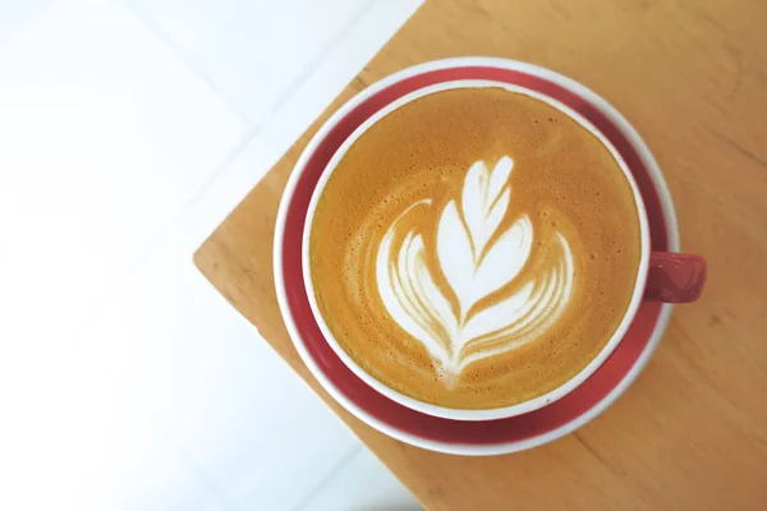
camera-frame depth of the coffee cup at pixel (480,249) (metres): 0.36
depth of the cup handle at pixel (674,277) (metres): 0.34
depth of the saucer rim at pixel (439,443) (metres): 0.37
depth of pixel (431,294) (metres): 0.36
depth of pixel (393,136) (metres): 0.36
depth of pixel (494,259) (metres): 0.35
